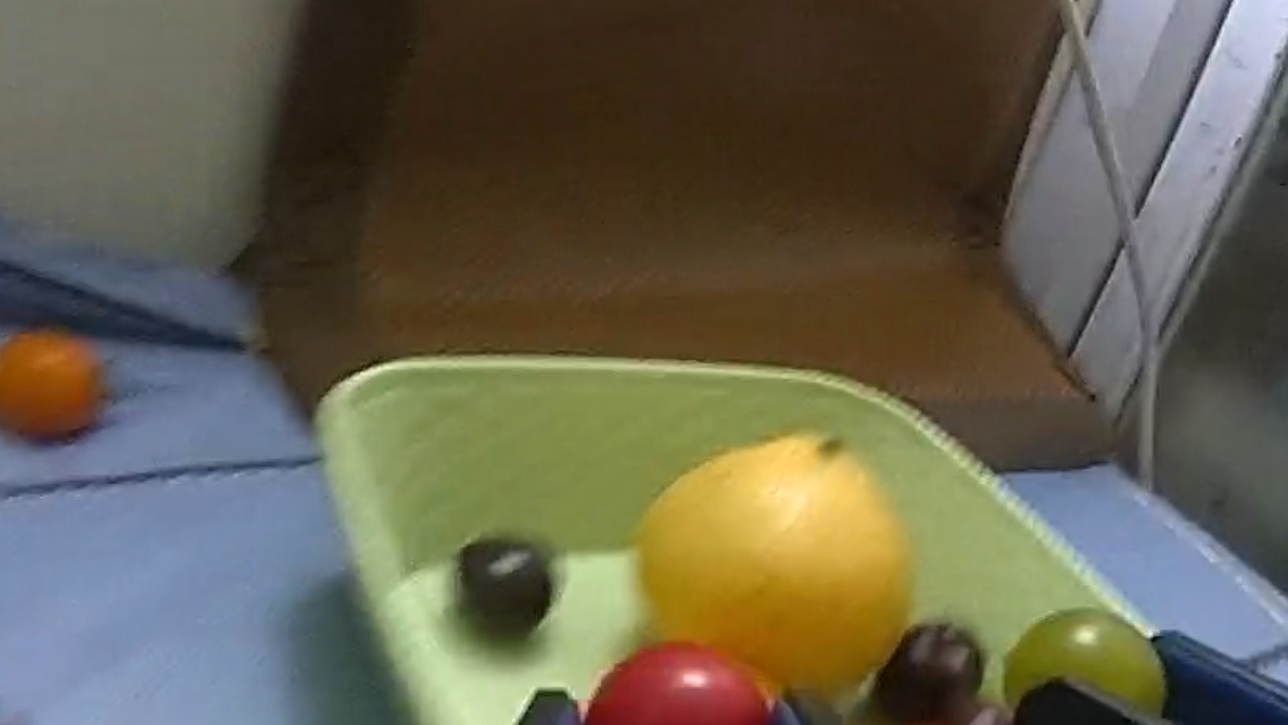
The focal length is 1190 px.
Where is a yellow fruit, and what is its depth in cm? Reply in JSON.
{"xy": [774, 554], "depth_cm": 24.9}
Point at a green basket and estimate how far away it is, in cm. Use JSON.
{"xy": [440, 452], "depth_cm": 28.3}
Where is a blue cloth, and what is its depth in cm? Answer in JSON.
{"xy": [140, 540], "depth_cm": 27.2}
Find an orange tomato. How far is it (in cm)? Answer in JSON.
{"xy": [43, 381], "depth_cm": 29.1}
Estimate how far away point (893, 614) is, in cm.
26.1
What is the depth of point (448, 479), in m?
0.286
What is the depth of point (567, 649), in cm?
28.4
